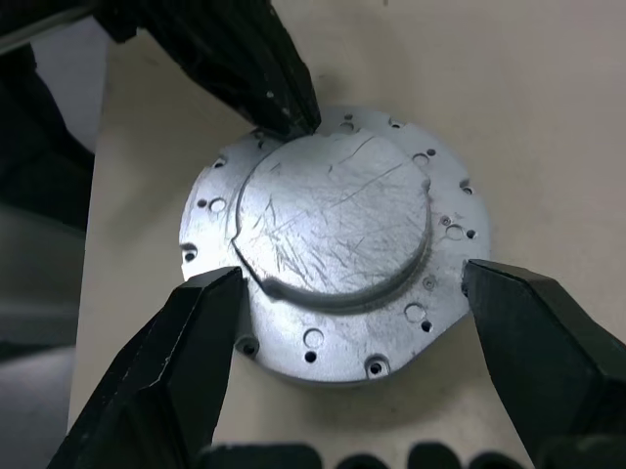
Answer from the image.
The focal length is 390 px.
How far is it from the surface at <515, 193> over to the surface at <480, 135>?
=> It's about 2.9 centimeters.
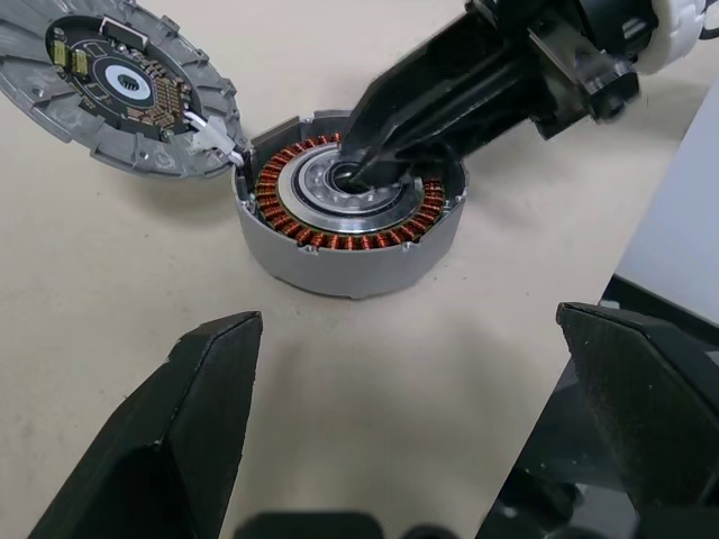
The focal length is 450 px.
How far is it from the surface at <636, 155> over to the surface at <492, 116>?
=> It's about 13.5 centimeters.
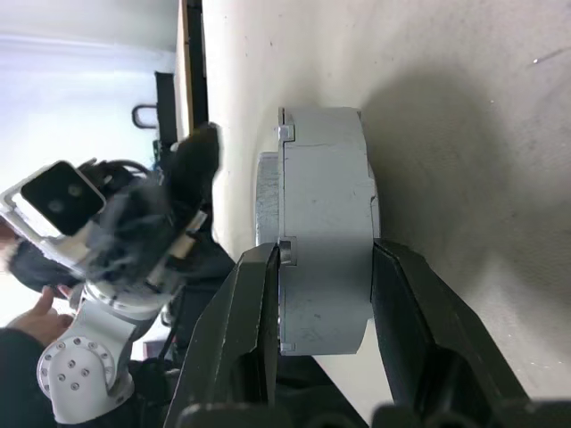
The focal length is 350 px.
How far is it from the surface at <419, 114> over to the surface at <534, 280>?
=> It's about 5.9 centimeters.
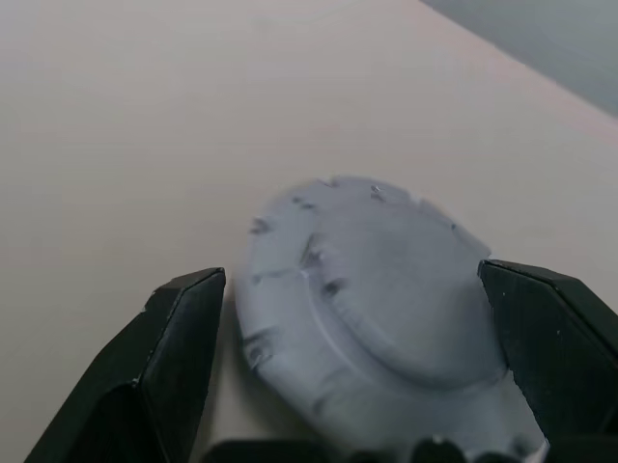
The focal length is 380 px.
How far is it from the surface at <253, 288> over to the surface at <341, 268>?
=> It's about 2.2 centimeters.
